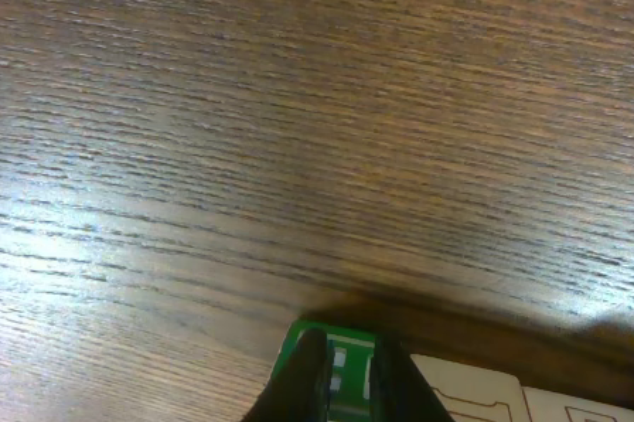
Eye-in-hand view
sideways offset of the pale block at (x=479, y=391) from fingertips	3 centimeters to the right
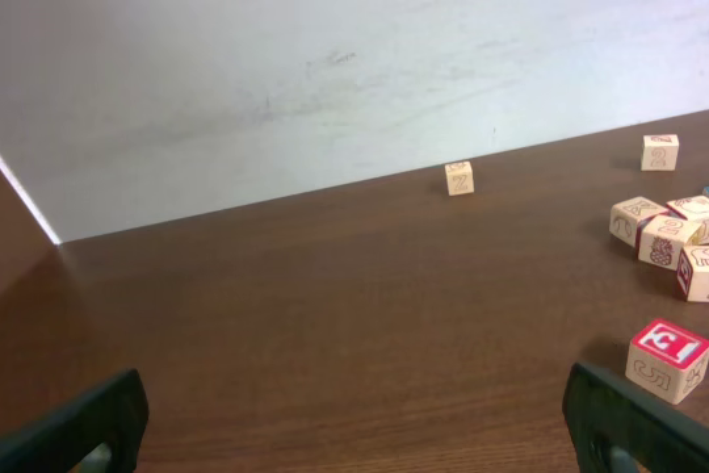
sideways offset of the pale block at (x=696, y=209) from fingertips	27 centimeters to the right
